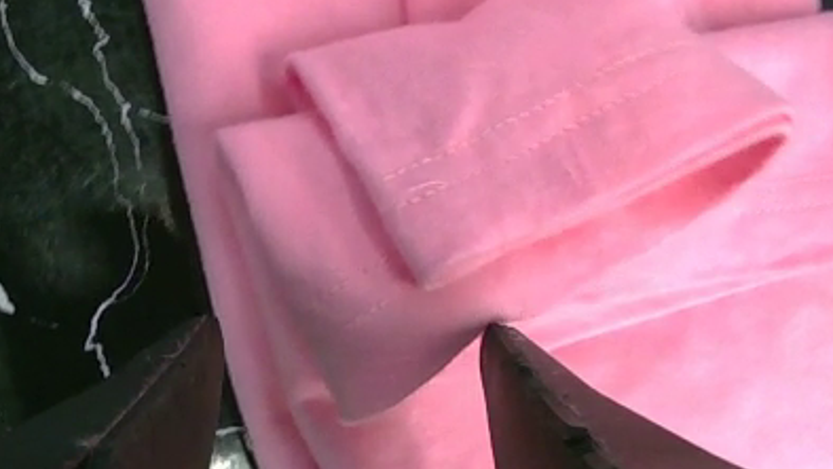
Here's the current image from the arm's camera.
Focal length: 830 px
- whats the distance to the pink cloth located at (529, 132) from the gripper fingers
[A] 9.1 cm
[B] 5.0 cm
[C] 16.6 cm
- [B] 5.0 cm
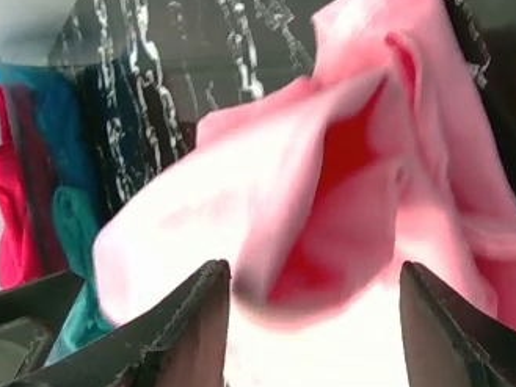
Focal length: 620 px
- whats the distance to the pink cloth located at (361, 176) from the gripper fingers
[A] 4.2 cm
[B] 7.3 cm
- [A] 4.2 cm
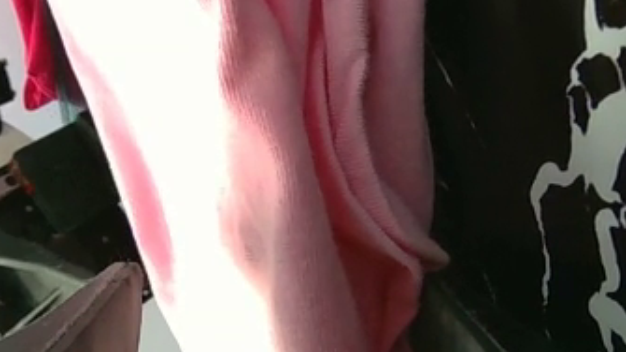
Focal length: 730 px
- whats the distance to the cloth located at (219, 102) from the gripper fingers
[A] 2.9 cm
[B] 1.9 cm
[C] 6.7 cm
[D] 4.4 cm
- [D] 4.4 cm
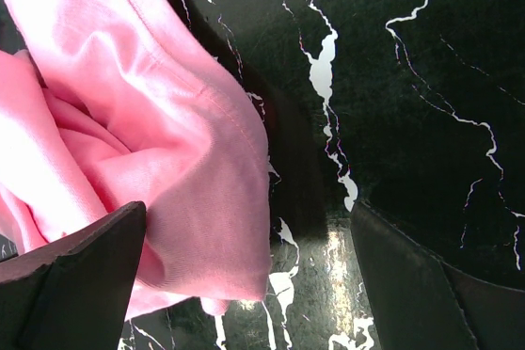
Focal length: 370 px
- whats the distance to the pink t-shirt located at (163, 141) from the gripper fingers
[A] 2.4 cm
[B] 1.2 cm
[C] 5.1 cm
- [C] 5.1 cm
